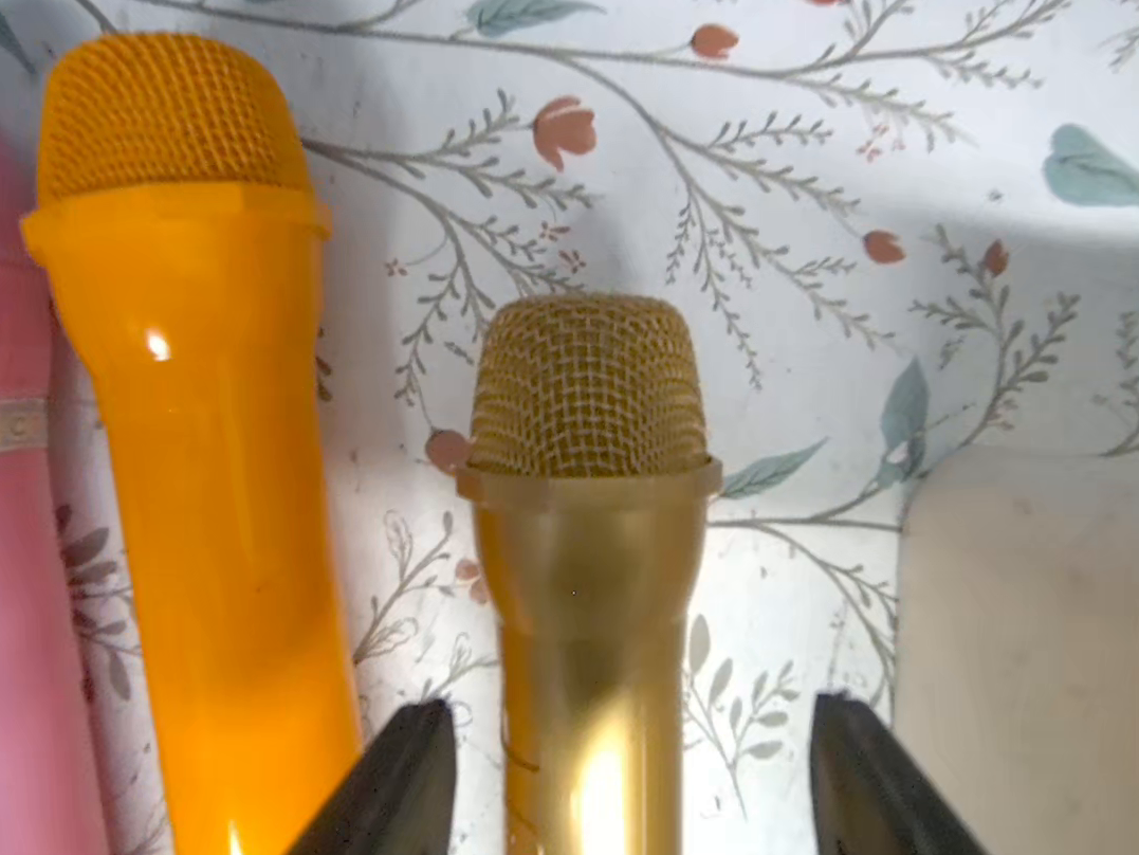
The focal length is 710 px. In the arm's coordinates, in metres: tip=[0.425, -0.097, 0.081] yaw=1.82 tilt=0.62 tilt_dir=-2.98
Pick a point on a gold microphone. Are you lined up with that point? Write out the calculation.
Gold microphone: at (592, 479)
Spot straight below the gripper: (613, 674)
Offset right in the image ≈ -0.003 m
Offset up in the image ≈ 0.032 m
Image right, in the arm's axes = (cos(yaw), sin(yaw)) = (cos(1.82), sin(1.82)) = (-0.247, 0.969)
Image up, in the arm's axes = (-sin(yaw), cos(yaw)) = (-0.969, -0.247)
Move = offset right × image right + offset up × image up = -0.003 × (-0.247, 0.969) + 0.032 × (-0.969, -0.247) = (-0.030, -0.011) m
Target = tip + move = (0.425, -0.097) + (-0.030, -0.011) = (0.395, -0.108) m
Distance to move = √((-0.030)² + (-0.011)²) = 0.032 m
Lined up (within 0.02 m)? 0.032 ≥ 0.02, so no
